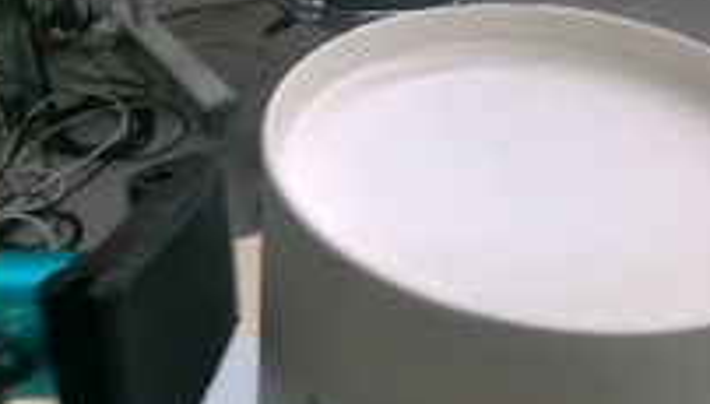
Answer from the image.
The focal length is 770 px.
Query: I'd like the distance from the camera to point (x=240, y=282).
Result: about 326 millimetres
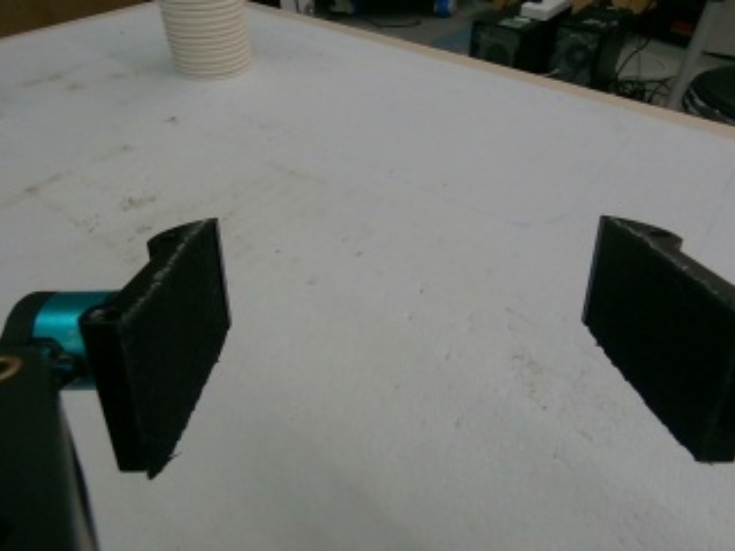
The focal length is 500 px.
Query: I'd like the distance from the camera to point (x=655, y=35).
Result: about 2379 millimetres
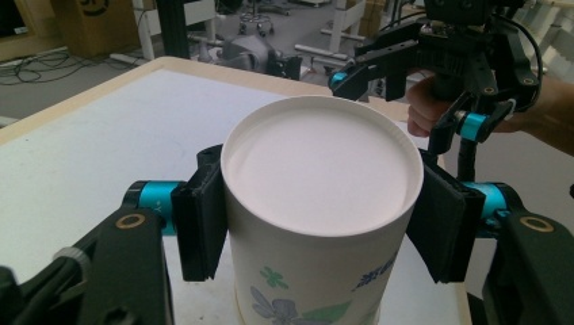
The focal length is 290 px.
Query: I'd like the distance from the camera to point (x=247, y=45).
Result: about 1896 millimetres
